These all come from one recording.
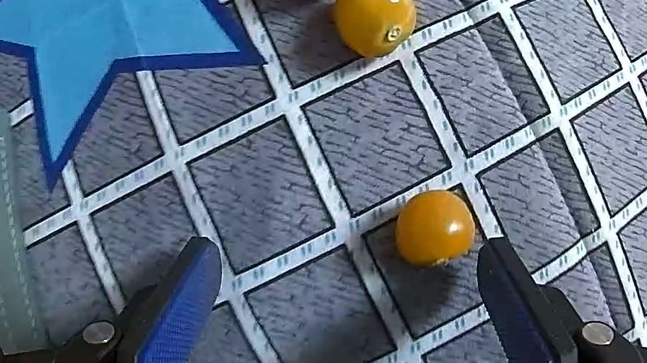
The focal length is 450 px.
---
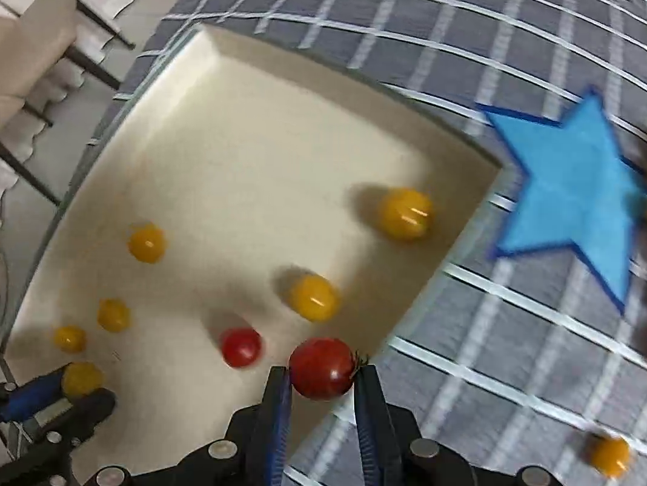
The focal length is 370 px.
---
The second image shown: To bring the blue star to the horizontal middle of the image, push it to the left.
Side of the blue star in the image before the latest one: left.
